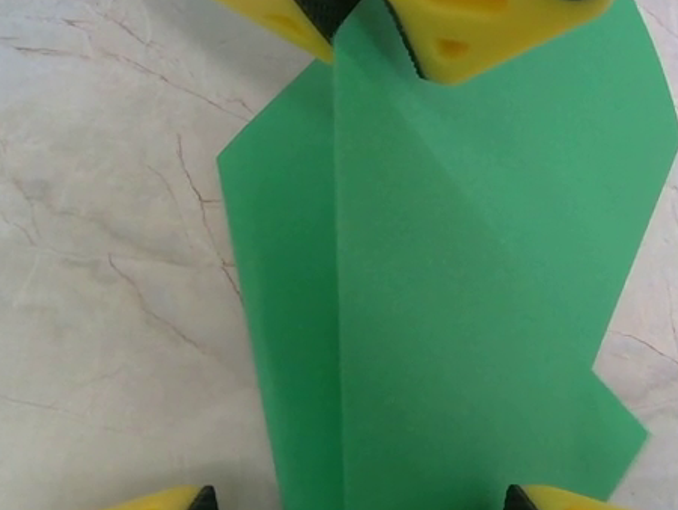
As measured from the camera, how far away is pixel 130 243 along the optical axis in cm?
11.6

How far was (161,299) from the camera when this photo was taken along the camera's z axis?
0.372 feet

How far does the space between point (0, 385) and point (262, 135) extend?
0.07 m

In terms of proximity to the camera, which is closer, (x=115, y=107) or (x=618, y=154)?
(x=115, y=107)

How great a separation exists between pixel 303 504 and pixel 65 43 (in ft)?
0.35

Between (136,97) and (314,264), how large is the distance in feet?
0.17

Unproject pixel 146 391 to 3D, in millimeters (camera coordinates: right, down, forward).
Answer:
(-35, 25, 106)

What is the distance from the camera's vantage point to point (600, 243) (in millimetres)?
145

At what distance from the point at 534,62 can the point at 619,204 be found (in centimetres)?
4.4

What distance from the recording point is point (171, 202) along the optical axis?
12.2cm

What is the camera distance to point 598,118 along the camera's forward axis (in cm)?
15.3

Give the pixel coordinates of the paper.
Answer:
[481,278]

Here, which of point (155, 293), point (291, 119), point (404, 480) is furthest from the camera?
point (291, 119)

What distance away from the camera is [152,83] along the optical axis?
0.13 m

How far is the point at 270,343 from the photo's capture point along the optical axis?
4.50 inches

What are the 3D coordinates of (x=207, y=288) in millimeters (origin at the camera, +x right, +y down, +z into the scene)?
(-26, 7, 117)

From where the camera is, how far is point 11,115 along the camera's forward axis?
0.12 metres

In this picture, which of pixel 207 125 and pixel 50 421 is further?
pixel 207 125
